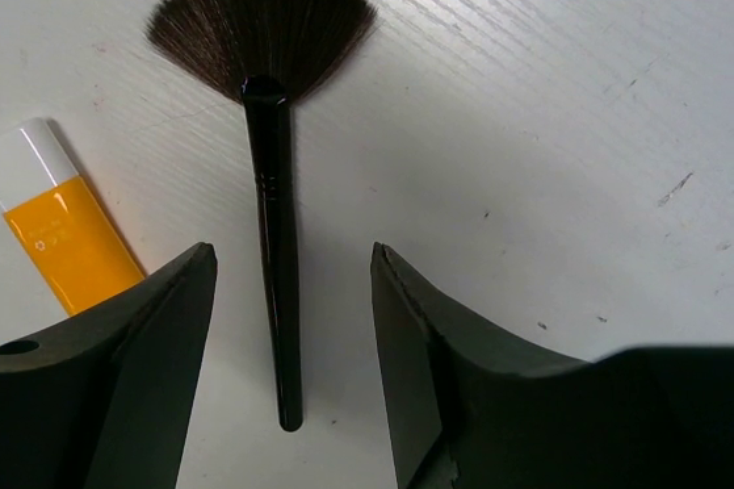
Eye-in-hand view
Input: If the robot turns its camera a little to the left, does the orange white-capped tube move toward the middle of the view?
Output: yes
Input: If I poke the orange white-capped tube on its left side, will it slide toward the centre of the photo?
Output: yes
